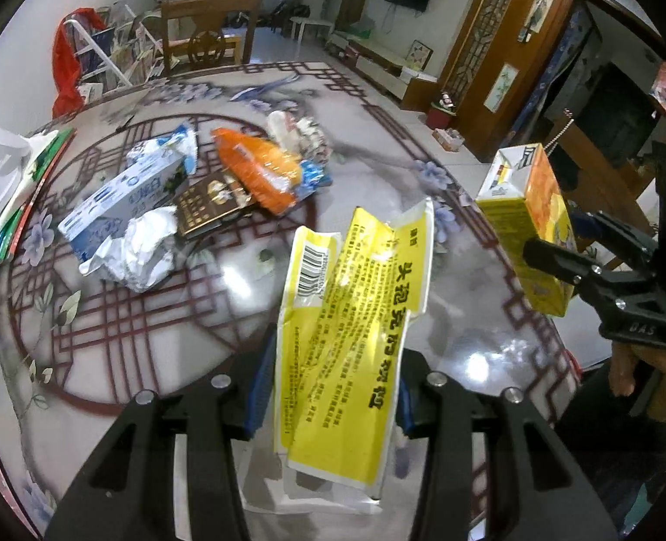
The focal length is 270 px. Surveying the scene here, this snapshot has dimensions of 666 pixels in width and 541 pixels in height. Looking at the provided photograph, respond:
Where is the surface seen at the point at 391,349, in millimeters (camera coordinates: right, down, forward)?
(20, 28, 90)

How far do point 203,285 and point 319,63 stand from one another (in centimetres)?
65.3

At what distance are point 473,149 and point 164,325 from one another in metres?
2.615

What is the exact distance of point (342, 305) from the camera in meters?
0.106

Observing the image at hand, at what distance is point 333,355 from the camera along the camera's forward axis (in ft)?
0.322

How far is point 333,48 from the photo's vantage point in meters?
2.760

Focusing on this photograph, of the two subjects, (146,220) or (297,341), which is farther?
(146,220)

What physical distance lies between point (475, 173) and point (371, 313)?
2288mm

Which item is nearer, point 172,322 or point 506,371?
point 172,322

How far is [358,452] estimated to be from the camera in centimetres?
7.7

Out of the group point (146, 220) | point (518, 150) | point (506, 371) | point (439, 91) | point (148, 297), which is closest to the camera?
point (518, 150)

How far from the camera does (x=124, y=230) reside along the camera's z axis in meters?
0.203

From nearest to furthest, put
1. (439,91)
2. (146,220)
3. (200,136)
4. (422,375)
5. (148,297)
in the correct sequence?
(422,375) → (146,220) → (148,297) → (200,136) → (439,91)

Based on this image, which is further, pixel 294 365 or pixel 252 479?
pixel 252 479

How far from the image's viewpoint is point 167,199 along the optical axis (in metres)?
0.236

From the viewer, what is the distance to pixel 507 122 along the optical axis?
1.696m

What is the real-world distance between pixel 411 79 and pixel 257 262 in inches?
102.38

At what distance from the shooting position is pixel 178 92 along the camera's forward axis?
0.376 meters

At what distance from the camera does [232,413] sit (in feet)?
0.220

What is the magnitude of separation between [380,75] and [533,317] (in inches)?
114.58

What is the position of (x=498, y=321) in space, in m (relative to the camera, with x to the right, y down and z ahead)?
(0.187, 0.059, 0.256)

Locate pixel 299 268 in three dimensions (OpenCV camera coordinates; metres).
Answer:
(-0.015, -0.001, 0.118)

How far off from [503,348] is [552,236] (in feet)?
0.528
